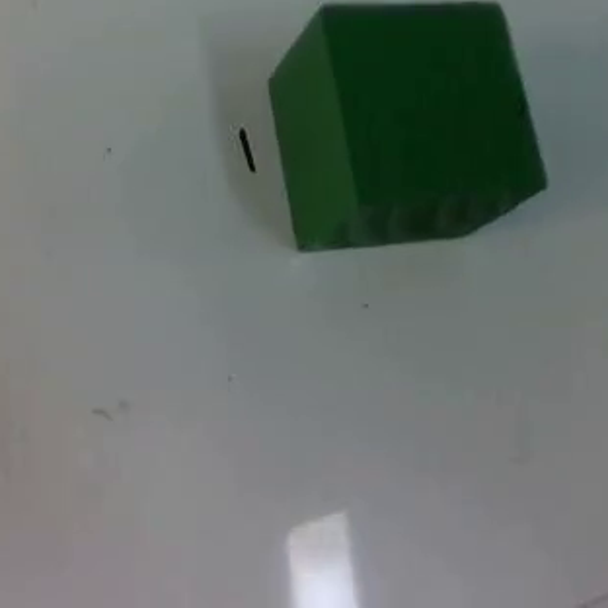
Side to side, the width of the green cube at (x=406, y=121) is about 6.6 cm.
The camera sees the green cube at (x=406, y=121) at a depth of 27.5 cm.
